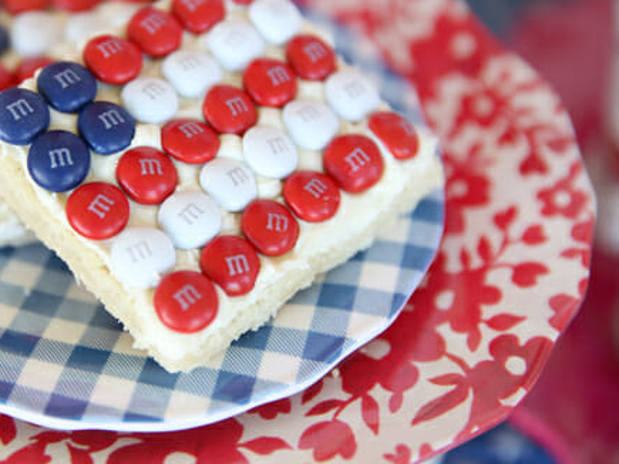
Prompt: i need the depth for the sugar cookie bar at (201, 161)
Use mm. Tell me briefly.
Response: Its depth is about 276 mm.

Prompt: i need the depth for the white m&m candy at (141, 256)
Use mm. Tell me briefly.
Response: Its depth is about 259 mm.

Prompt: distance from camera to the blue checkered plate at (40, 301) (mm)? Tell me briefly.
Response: Somewhere near 279 mm.

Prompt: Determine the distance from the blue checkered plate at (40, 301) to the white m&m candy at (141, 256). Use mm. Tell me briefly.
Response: Estimated: 32 mm.

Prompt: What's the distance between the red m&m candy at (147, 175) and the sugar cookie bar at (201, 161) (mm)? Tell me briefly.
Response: It's about 14 mm.

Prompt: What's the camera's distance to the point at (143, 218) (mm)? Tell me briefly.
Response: The point at (143, 218) sits about 268 mm away.

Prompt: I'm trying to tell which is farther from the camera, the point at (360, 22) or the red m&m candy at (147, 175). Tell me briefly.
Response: The point at (360, 22), it's more distant.

